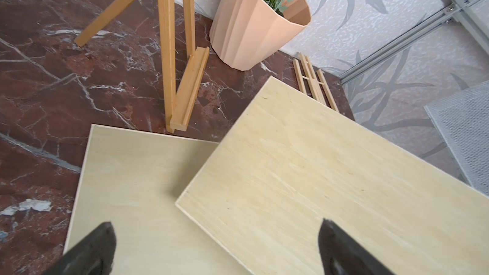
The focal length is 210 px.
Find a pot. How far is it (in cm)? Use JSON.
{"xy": [250, 31], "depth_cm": 43.3}
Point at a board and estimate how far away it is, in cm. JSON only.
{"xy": [297, 167], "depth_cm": 31.8}
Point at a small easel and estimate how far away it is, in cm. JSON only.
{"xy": [315, 83], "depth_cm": 71.3}
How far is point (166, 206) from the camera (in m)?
0.321
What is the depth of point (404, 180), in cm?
32.7
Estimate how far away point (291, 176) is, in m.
0.312
